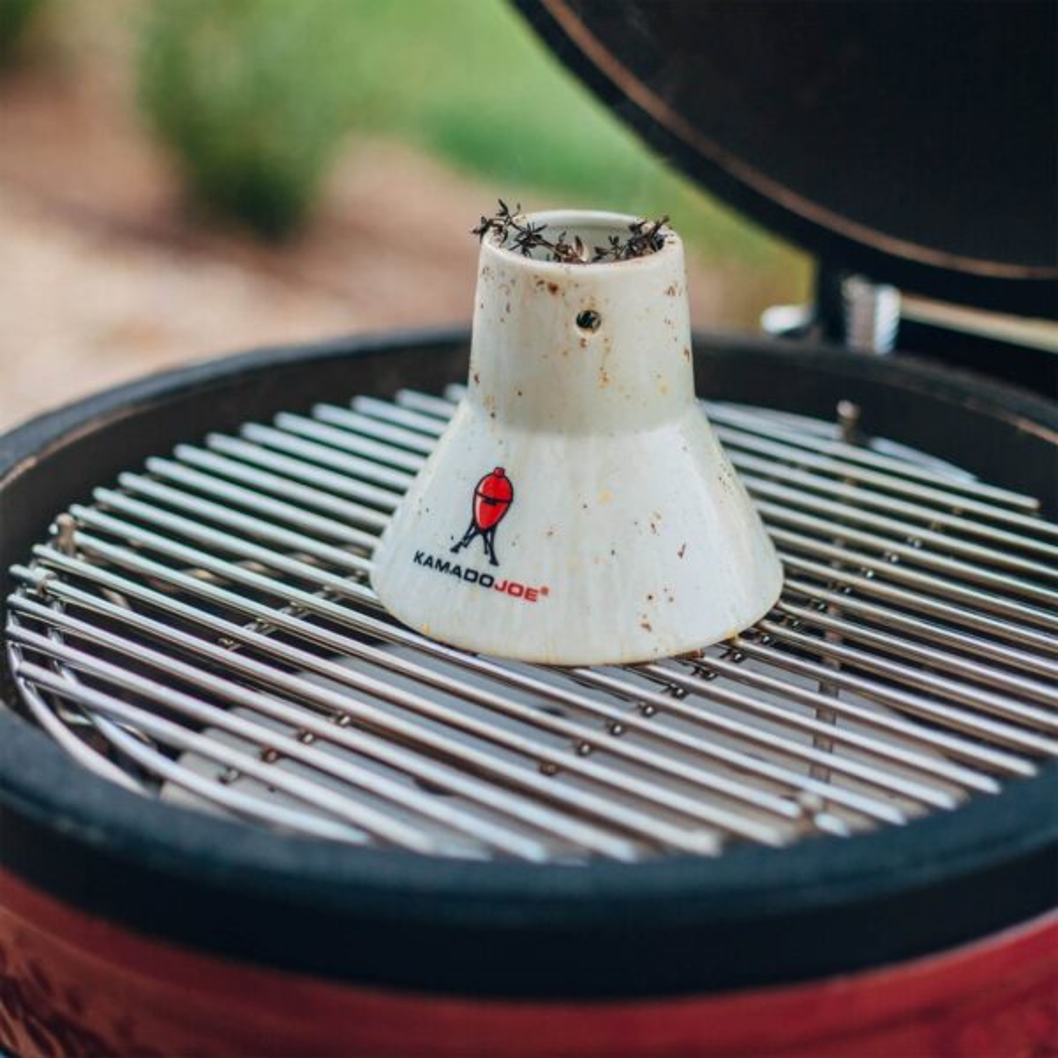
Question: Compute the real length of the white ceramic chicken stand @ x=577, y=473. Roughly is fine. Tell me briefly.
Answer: close to 7 inches

